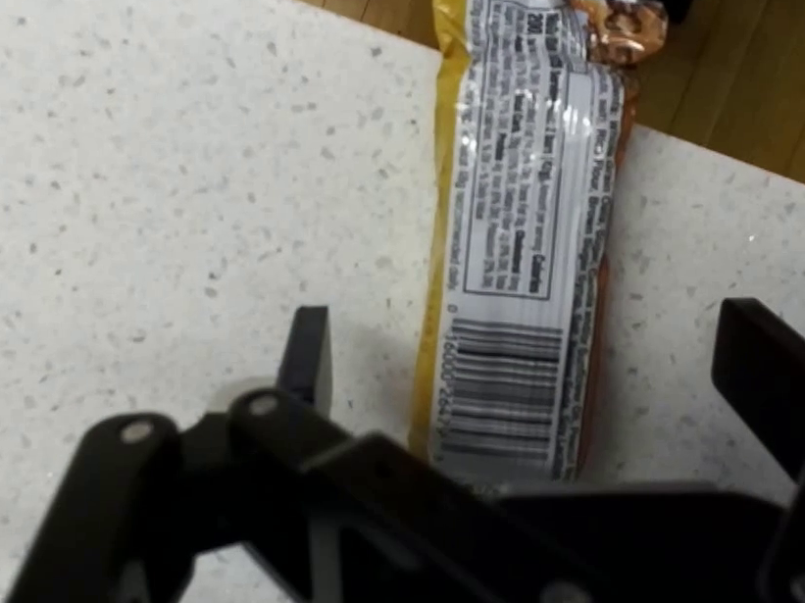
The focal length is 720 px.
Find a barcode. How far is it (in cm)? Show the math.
Position in the image: (502, 372)
Edges: (493, 456), (507, 322)
Span in pixels = sqrt((507 - 493)^2 + (456 - 322)^2) = 135 px
Physical span: about 3.2 cm
Distance from the camera = focal length * physical span / span in pixels = 720 * 3.2 / 135 = 17.1 cm
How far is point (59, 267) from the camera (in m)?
0.19
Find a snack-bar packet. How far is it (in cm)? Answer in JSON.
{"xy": [541, 40], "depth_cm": 16.5}
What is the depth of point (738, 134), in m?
1.02
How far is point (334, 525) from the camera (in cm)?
9.0
